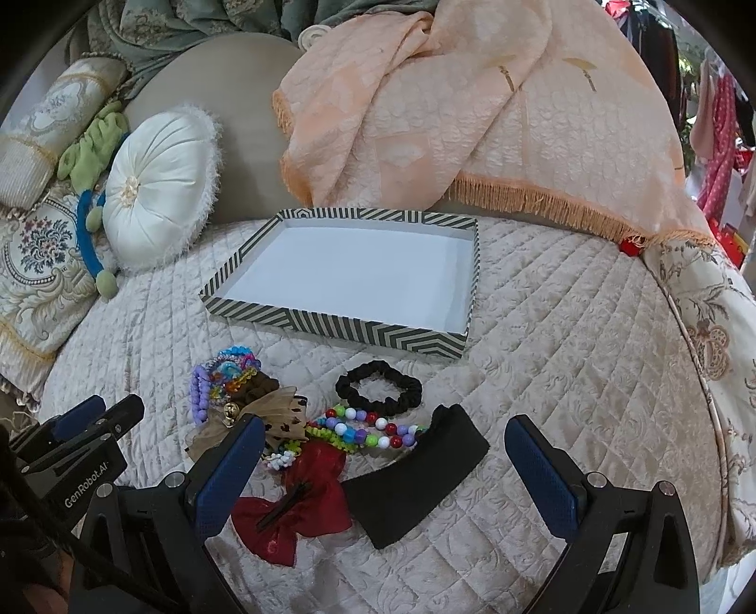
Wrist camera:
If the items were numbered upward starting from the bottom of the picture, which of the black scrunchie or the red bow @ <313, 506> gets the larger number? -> the black scrunchie
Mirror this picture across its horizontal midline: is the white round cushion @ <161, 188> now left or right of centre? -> left
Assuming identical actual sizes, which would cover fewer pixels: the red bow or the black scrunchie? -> the black scrunchie
